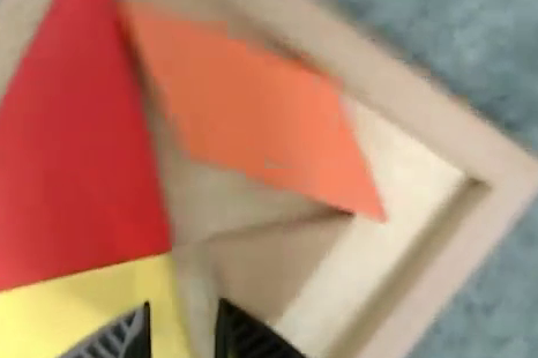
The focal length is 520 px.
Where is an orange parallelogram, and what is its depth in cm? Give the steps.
Position in the image: (254, 127)
Edge pixels: (233, 169), (275, 53)
Apparent size = √((275 - 233)² + (169 - 53)²) = 123 px
Actual size ≈ 2.3 cm
Distance from the camera = focal length · actual size / apparent size = 520 · 2.3 / 123 = 9.7 cm
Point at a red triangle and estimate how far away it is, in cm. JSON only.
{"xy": [58, 185], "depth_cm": 10.5}
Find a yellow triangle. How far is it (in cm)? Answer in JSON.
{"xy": [58, 341], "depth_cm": 11.9}
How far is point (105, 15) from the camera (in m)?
0.095
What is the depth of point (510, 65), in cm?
9.8
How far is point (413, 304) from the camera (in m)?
0.117
